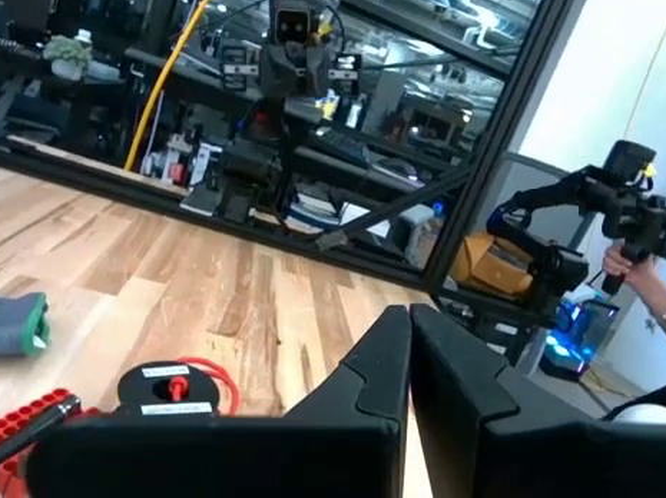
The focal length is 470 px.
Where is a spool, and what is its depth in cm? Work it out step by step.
Pixel: (143, 385)
Edges: (118, 389), (218, 389)
Size in the image = 218 − 118 = 100 px
Real size ≈ 6.6 cm
Distance = focal length × real size ÷ size in the image = 470 × 6.6 ÷ 100 = 31.0 cm
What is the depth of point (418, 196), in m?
0.782
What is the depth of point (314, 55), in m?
0.573
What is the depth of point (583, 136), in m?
2.599
